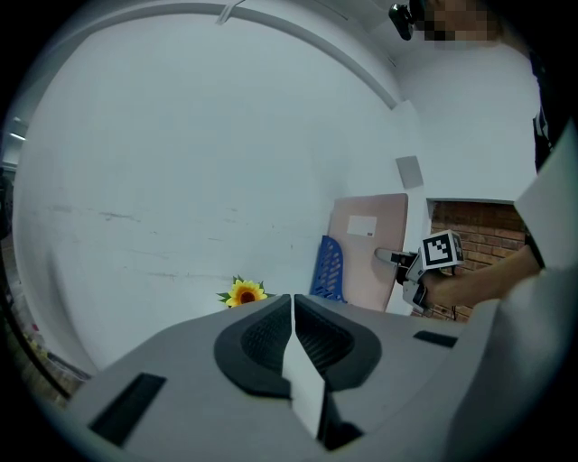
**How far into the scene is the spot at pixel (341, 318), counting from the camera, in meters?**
I'd say 0.068 meters.

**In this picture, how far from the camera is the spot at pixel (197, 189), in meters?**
Its depth is about 0.313 meters.

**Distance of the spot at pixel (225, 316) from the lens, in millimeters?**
About 70 millimeters from the camera.

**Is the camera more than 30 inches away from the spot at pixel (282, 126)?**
No.

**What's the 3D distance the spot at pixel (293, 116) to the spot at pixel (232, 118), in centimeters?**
About 21.2 centimeters apart.

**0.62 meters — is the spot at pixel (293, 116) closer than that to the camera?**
Yes.

